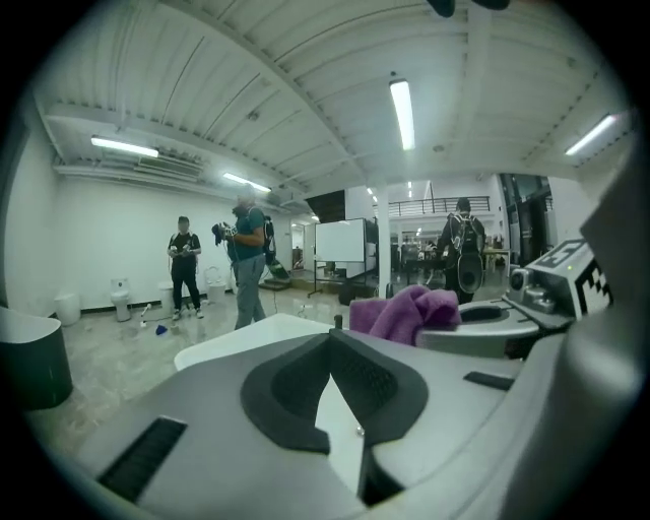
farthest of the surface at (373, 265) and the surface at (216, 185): the surface at (373, 265)
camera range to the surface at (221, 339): 66 cm
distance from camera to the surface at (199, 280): 299 cm
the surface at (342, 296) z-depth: 295 cm
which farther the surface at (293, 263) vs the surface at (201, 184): the surface at (293, 263)
